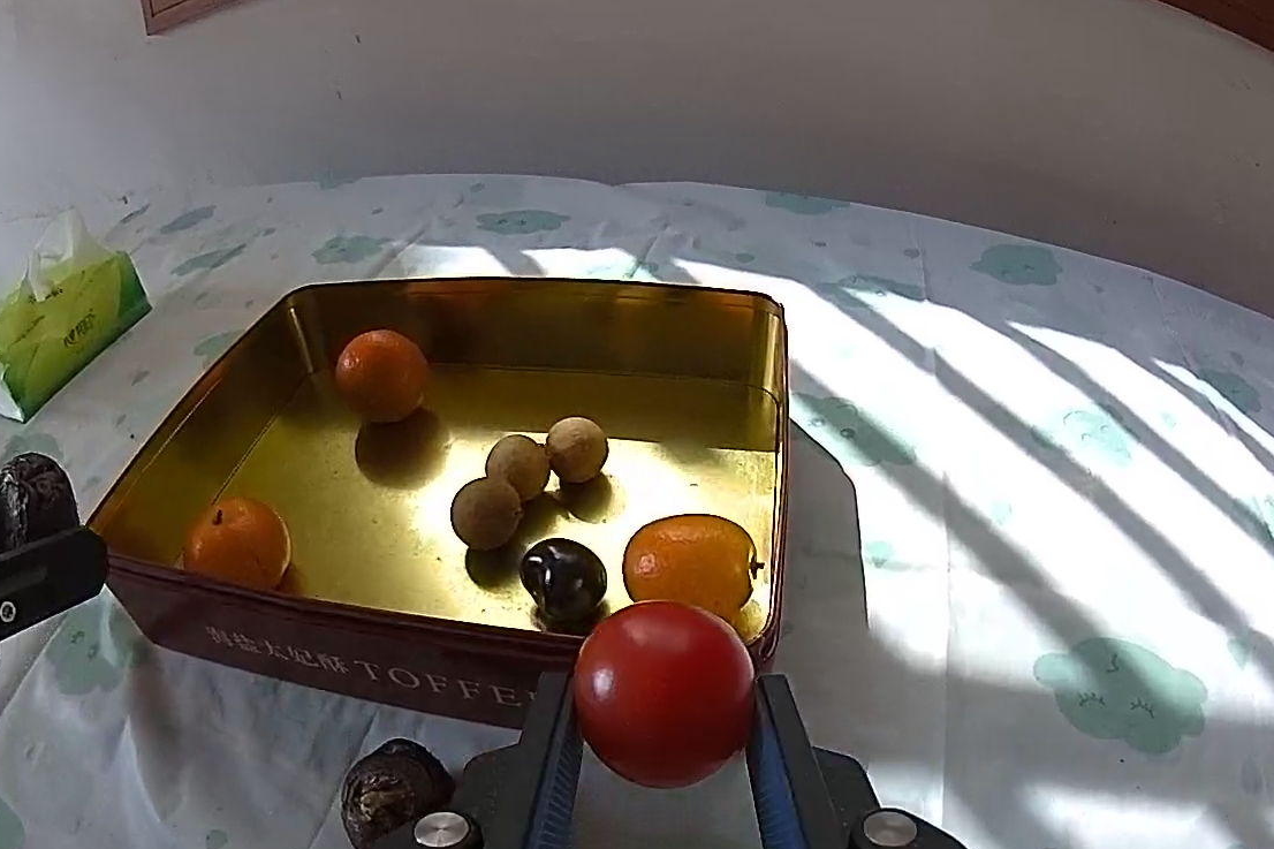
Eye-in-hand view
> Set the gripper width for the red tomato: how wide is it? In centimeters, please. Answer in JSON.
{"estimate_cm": 2.8}
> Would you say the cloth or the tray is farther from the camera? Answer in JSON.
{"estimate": "tray"}
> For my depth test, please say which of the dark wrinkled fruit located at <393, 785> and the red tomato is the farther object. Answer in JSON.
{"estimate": "dark wrinkled fruit"}
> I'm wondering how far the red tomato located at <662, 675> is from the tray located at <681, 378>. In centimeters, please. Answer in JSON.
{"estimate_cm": 22.7}
